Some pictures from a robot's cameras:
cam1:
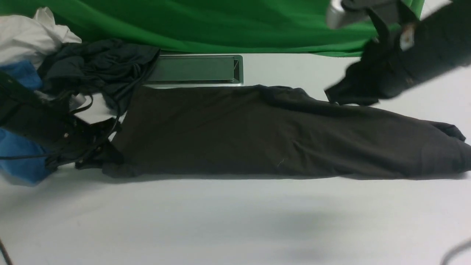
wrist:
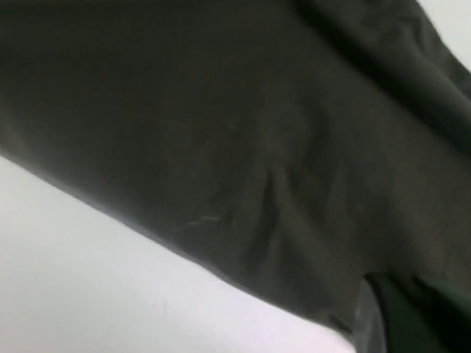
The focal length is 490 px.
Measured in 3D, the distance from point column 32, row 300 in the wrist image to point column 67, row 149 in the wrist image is 10.0 cm.
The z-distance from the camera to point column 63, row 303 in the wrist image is 31.3 cm.
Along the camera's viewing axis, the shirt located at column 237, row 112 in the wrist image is 32.1 cm out.
